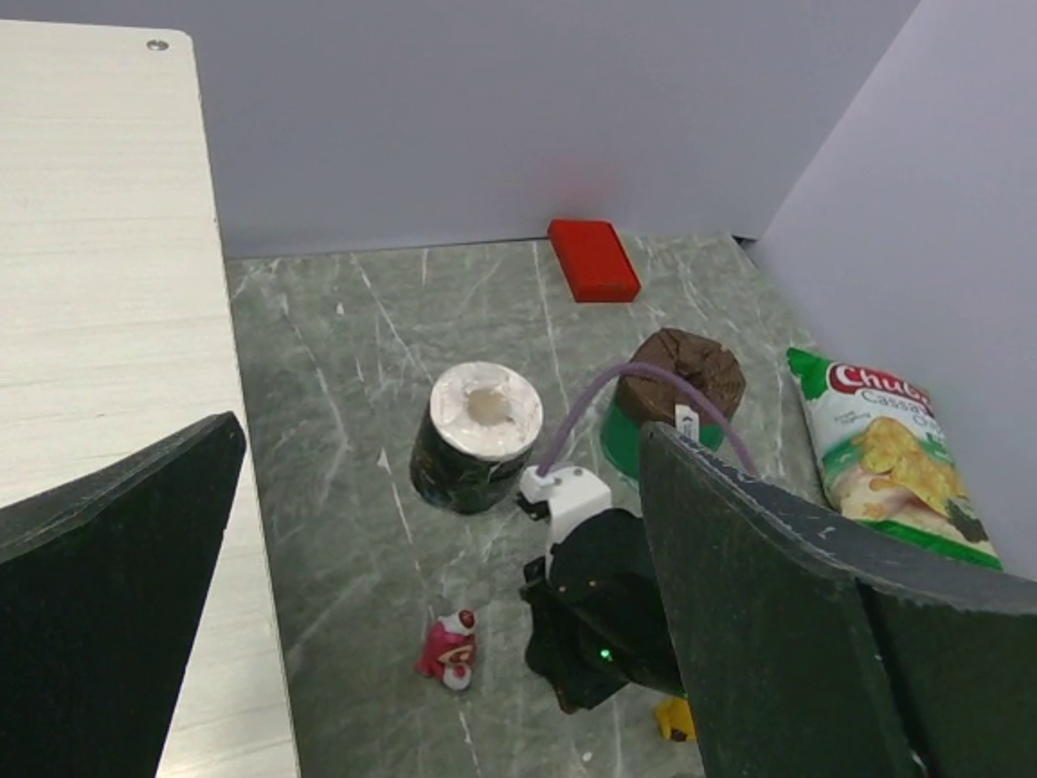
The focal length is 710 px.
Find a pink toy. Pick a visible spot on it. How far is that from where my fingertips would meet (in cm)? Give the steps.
Where the fingertips would meet: at (435, 434), depth ≈ 14.9 cm
Pink toy: at (452, 651), depth ≈ 52.2 cm
Ahead = object depth - fingertip depth = 52.2 - 14.9 = 37.3 cm
Right of the fingertips ≈ -0.2 cm
Down from the fingertips ≈ 20.5 cm
Total distance = sqrt(ahead^2 + right^2 + down^2) = sqrt(37.3^2 + (-0.2)^2 + 20.5^2) = 42.6 cm
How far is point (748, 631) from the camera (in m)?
0.09
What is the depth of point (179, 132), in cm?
36.0
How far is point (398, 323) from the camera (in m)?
0.78
